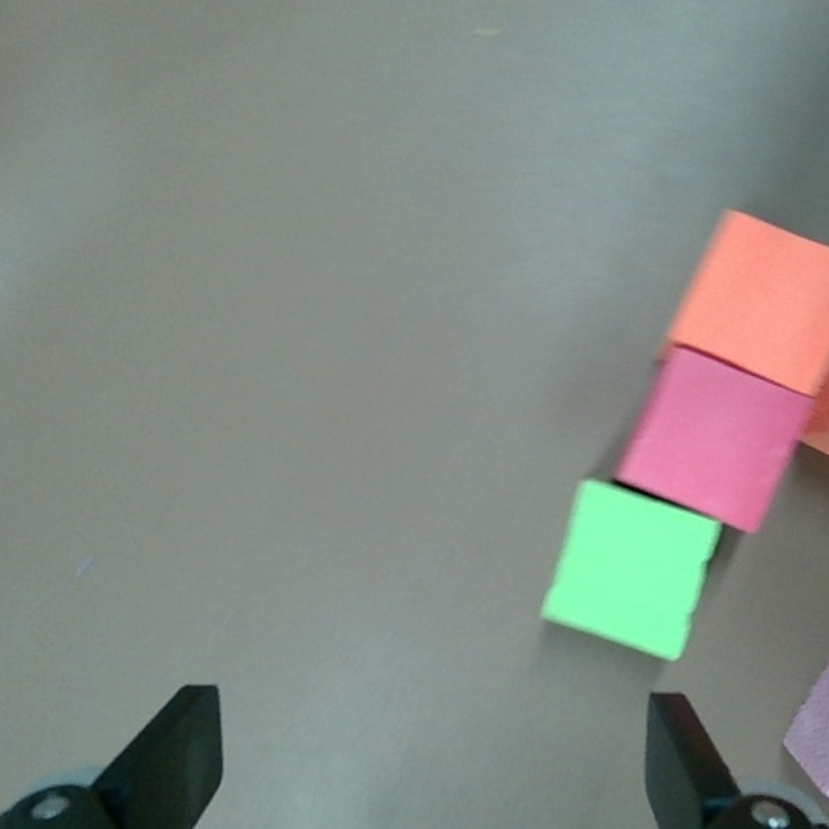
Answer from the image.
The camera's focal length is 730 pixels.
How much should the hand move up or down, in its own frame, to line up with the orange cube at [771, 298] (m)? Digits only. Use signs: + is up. 0.115
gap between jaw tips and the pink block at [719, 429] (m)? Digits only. 0.189
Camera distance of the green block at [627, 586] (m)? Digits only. 0.298
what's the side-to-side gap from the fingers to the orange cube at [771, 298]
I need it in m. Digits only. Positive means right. 0.130
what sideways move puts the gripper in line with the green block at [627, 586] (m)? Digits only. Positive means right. 0.070
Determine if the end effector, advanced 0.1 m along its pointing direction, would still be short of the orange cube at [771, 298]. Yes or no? yes
